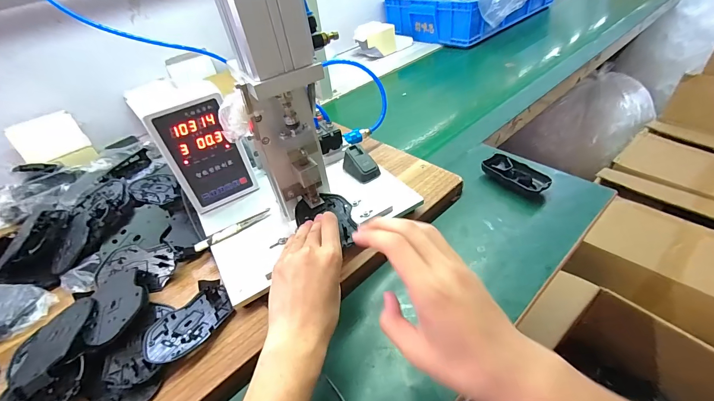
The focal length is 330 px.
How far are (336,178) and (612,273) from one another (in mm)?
783

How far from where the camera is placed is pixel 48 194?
64.8 centimetres

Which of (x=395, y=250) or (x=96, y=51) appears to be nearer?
(x=395, y=250)

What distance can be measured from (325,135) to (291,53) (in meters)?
0.27

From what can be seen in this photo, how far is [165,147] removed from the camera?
46.8 centimetres

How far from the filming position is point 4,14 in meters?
0.75

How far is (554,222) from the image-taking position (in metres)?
0.51

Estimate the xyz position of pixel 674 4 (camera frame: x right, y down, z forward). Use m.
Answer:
(1.180, -0.730, 1.231)

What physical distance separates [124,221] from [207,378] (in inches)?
11.63

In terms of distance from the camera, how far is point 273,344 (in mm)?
299

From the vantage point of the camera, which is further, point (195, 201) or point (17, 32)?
point (17, 32)

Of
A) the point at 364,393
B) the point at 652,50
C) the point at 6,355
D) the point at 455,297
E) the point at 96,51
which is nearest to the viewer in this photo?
the point at 455,297

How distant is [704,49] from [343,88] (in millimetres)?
1390

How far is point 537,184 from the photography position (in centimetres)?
55.0

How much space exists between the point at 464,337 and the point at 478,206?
355 millimetres

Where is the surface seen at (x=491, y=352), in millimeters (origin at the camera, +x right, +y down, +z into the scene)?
(92, 104, 226)

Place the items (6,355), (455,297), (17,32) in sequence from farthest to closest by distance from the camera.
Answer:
(17,32)
(6,355)
(455,297)

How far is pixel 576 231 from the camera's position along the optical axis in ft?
1.60

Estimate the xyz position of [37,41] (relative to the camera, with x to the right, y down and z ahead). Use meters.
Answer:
(-0.774, -0.385, 0.801)

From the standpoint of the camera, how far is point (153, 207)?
0.55 metres

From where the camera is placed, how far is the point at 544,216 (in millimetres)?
519

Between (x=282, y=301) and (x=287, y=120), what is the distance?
19.2 centimetres

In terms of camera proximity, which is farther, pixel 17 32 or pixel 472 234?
pixel 17 32
